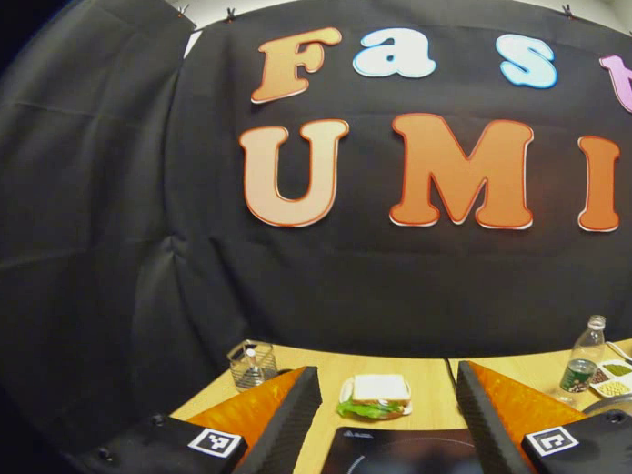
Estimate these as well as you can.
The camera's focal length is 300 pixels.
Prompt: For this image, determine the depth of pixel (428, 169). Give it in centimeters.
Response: 64.2 cm

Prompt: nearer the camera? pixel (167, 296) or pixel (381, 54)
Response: pixel (381, 54)

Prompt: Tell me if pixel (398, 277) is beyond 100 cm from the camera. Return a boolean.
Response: false

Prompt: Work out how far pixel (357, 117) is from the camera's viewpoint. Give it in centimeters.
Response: 69.0 cm

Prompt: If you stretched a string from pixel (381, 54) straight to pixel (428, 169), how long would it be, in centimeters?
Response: 41.9 cm

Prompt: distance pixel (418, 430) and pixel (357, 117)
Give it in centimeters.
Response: 80.3 cm

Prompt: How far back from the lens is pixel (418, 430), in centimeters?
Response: 37.7 cm

